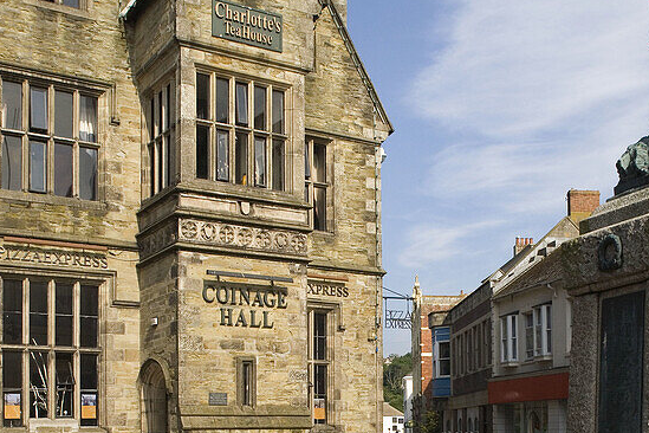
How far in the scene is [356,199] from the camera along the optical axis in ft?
83.4

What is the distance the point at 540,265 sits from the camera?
38.8 m

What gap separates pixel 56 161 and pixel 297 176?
4.90m

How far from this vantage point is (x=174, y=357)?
65.6ft

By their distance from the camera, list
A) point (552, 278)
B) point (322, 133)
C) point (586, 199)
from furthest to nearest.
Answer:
1. point (586, 199)
2. point (552, 278)
3. point (322, 133)

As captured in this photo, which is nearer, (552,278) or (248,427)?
(248,427)

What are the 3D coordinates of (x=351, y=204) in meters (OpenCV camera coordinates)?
(0.66, -0.30, 25.32)

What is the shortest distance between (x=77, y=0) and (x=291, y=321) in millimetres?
8181

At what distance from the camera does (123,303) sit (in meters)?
21.7

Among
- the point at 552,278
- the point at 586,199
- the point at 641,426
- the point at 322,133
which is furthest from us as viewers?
the point at 586,199

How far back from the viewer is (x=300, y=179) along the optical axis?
22.3 meters

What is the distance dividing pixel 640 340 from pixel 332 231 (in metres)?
16.6

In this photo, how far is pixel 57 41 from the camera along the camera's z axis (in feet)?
71.6

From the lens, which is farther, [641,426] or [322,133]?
[322,133]

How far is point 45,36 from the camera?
21684 millimetres

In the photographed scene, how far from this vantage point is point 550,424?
1416 inches

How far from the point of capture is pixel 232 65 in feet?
70.8

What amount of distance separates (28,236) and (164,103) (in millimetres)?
3736

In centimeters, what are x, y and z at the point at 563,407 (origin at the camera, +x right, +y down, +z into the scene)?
(808, 646, 3540)

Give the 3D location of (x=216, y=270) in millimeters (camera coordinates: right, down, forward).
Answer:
(-2057, 1026, 20479)

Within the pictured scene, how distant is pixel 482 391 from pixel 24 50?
90.1 ft

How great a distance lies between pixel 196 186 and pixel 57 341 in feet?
13.7

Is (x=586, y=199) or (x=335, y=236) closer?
(x=335, y=236)
